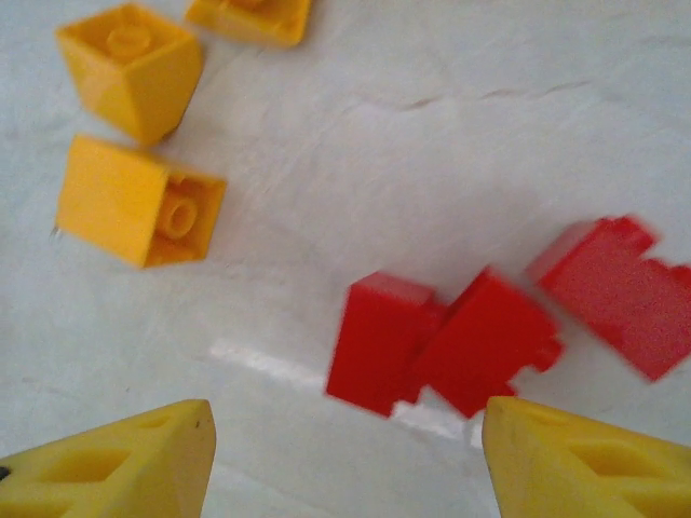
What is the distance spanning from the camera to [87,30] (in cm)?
13.6

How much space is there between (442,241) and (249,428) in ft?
0.324

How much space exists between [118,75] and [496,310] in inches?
4.96

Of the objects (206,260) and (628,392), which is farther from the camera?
(206,260)

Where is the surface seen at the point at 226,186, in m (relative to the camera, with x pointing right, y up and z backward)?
(-0.041, 0.027, -0.152)

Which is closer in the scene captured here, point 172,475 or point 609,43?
point 172,475

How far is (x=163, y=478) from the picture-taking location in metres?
0.069

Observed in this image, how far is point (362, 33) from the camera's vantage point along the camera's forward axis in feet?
0.435

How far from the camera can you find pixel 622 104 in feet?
0.369

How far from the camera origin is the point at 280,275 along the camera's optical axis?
0.488 ft

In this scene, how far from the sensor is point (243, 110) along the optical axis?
14.8cm

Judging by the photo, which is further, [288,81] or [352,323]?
[288,81]

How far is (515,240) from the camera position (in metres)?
0.124

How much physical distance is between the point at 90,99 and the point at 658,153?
0.578ft

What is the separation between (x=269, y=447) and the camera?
0.156 meters

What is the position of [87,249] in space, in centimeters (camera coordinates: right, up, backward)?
(-10.5, 0.4, -17.6)

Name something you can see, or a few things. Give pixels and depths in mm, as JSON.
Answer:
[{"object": "pale marbled worktop", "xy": [432, 140], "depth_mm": 129}]

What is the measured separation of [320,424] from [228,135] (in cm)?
10.7
